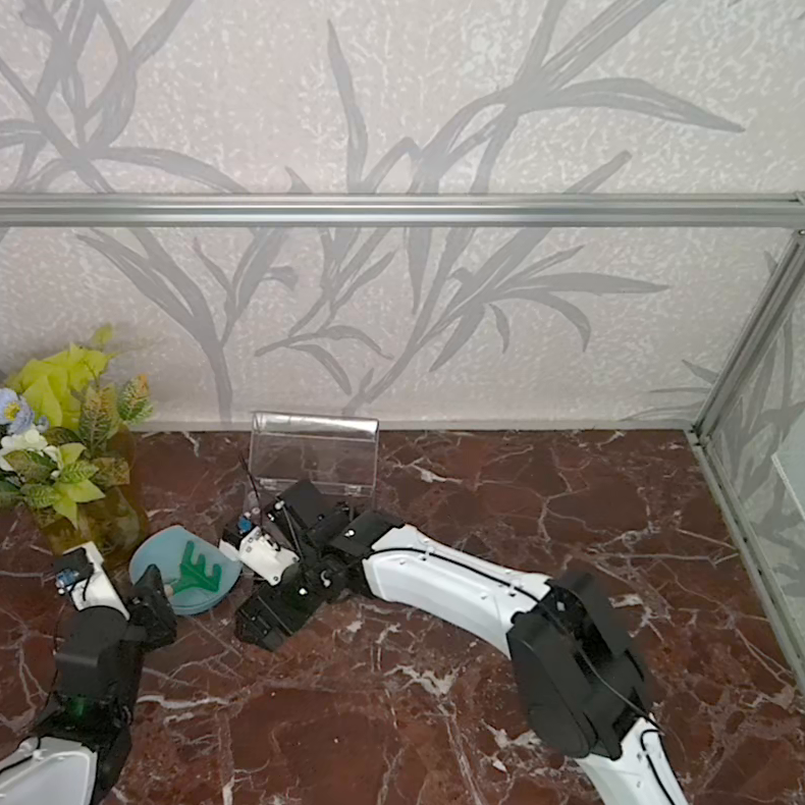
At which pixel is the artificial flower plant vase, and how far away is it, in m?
(50, 438), 0.908 m
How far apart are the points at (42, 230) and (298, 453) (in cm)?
48.6
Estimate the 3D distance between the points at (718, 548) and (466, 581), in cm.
62.9
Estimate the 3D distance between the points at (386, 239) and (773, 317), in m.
0.57
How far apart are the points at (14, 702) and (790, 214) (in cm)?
116.3
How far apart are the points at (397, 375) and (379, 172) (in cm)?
33.8
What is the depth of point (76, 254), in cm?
103.3
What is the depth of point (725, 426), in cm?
123.2
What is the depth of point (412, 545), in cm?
70.5
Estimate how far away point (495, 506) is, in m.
1.14
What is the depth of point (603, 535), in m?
1.10
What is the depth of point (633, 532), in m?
1.10
